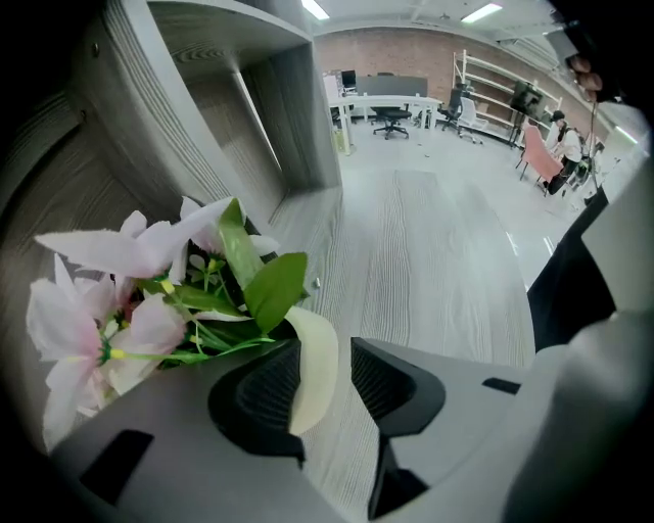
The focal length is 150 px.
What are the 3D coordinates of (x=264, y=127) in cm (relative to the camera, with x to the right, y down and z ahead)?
(-12.1, -26.2, 22.9)

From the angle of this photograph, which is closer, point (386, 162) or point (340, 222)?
point (340, 222)

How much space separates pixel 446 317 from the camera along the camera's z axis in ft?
0.496

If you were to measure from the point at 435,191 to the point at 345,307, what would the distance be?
0.977 ft

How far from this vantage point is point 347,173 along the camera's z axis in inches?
13.69

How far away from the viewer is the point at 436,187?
271 millimetres

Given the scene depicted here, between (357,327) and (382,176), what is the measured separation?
32.6cm

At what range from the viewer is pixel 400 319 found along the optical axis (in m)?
0.163

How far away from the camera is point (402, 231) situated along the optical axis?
0.227 m

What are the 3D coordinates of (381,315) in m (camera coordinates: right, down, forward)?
(0.064, 0.062, 0.170)

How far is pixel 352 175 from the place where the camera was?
33.9 centimetres

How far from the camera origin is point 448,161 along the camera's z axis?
147.1 centimetres

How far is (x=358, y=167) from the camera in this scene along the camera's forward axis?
1654 mm

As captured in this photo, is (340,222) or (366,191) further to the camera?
(366,191)

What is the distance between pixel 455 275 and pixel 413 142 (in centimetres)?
281.1

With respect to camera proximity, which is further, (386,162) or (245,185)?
(386,162)

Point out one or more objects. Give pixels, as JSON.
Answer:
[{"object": "flowers", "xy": [134, 307]}]

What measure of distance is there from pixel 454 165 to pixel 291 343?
243.8cm
